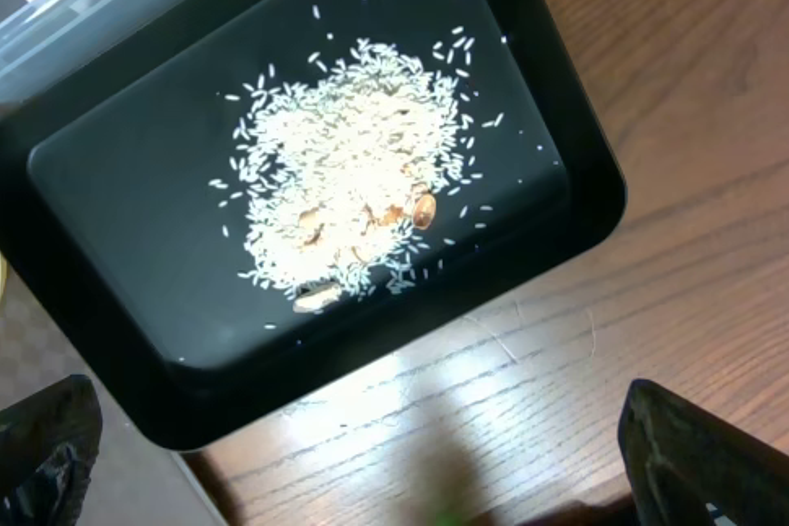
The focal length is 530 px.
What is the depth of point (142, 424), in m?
0.272
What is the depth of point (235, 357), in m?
0.306
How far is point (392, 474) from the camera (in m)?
0.329
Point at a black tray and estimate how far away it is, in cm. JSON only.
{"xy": [85, 175], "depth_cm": 27.6}
